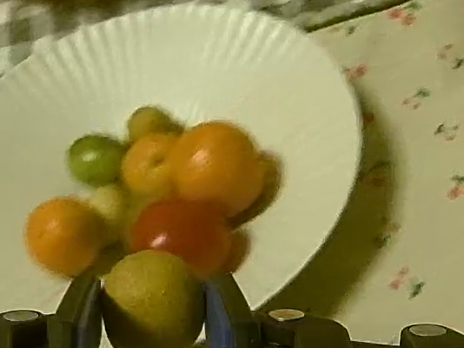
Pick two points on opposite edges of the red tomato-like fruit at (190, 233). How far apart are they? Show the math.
True size ≈ 3.8 cm
Edges: (139, 214), (230, 249)
Apparent size = √((230 − 139)² + (249 − 214)²) = 97 px
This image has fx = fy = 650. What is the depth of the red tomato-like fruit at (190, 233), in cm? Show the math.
Distance = focal length × true size / apparent size = 650 × 3.8 / 97 = 25.5 cm
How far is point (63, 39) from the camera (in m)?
0.378
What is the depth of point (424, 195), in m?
0.271
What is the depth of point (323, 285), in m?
0.258
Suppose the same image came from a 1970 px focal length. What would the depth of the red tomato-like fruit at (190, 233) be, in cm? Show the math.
Distance = focal length × true size / apparent size = 1970 × 3.8 / 97 = 77.2 cm
